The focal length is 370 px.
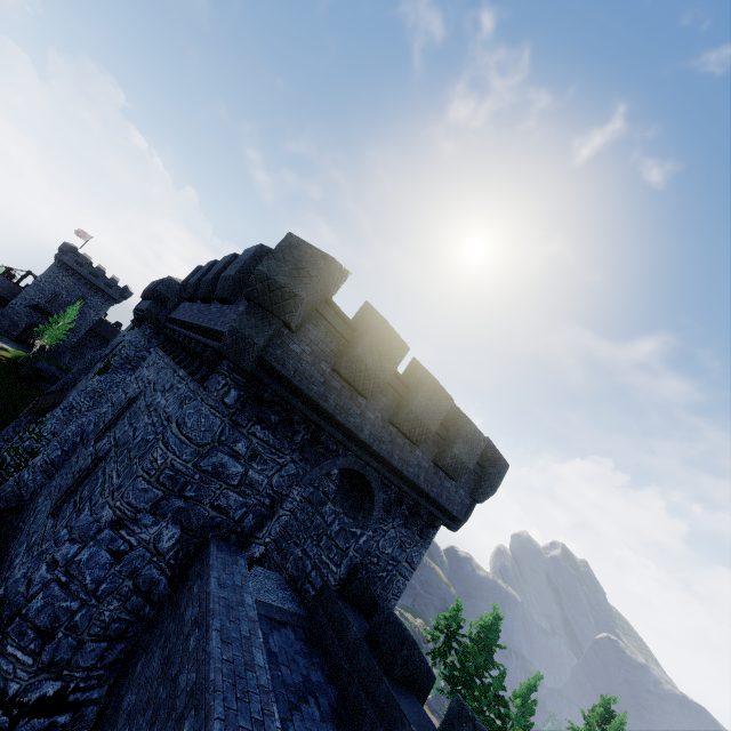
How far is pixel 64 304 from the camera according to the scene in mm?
60875

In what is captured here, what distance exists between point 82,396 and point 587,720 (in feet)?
170

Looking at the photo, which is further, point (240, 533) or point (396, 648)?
point (240, 533)

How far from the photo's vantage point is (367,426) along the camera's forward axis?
10094 mm

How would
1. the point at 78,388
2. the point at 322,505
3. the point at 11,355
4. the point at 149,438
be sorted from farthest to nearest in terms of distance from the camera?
1. the point at 11,355
2. the point at 78,388
3. the point at 322,505
4. the point at 149,438

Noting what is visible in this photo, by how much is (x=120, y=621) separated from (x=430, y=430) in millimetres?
8280

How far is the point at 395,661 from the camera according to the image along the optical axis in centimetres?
784

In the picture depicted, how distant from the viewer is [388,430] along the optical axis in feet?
34.7

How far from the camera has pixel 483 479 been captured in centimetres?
1345

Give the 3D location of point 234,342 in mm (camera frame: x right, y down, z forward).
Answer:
(-2849, -510, 7961)

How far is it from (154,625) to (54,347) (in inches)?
2837

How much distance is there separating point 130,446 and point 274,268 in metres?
5.87

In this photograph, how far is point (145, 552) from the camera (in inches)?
291

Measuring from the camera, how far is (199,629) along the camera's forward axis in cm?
574

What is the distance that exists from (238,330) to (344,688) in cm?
824

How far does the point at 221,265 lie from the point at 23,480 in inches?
405

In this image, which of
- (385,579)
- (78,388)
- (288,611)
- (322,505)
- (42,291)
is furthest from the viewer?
(42,291)

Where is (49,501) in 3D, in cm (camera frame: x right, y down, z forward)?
(-932, 403, 1078)

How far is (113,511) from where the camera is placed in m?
7.48

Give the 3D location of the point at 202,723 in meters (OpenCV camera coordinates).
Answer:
(-1.83, 4.03, 4.11)

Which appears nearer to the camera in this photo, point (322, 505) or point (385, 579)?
point (385, 579)

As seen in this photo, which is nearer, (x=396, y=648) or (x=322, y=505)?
(x=396, y=648)

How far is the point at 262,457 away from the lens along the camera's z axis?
8961 mm
